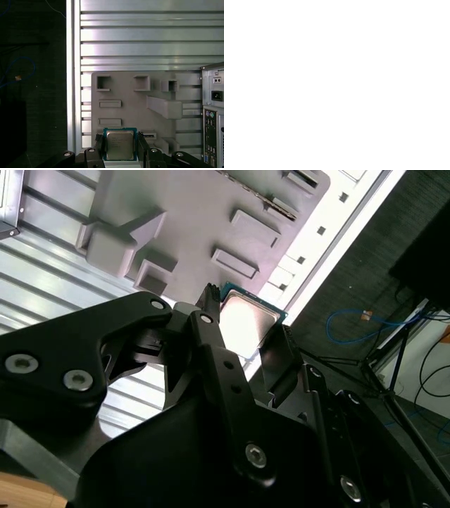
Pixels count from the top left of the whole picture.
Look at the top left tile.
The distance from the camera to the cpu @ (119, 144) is 14.9 cm.
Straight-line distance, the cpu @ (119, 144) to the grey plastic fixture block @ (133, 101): 21.3 cm.
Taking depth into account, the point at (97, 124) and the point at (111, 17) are 28.3 cm apart.
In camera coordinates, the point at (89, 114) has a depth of 36.1 cm.
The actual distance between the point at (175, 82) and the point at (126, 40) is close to 16.3 cm.
